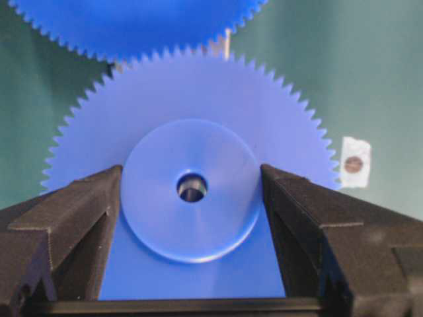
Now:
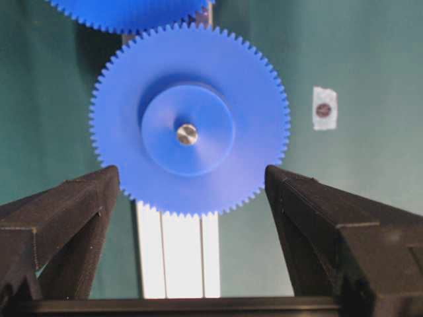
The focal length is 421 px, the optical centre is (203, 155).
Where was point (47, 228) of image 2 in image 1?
on the gripper
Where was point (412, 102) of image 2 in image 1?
out of view
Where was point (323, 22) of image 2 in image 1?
[364, 58]
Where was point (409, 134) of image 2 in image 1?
out of view
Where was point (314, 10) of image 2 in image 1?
[355, 41]
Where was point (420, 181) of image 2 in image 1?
out of view
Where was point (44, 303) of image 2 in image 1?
on the gripper
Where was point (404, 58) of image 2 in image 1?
out of view
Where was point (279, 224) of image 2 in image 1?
on the gripper
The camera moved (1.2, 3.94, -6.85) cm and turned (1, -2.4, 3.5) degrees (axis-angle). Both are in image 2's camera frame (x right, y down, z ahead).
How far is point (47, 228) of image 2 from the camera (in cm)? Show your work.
Same point in image 1: it moves with the camera, so can't triangulate
Depth: about 10.1 cm
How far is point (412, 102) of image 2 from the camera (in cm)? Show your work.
Same point in image 1: out of view, so can't triangulate
Depth: about 32.5 cm
